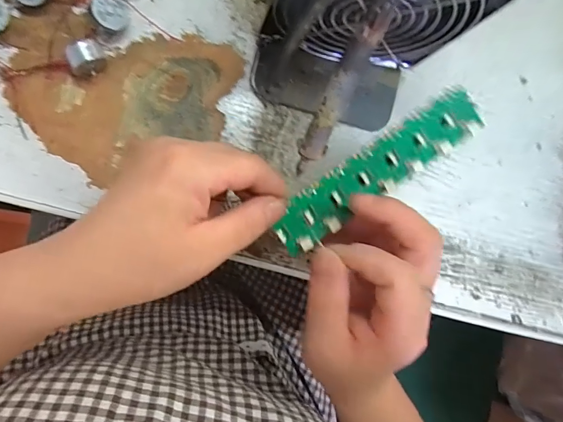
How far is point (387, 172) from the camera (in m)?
0.23
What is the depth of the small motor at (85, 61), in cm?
25.5
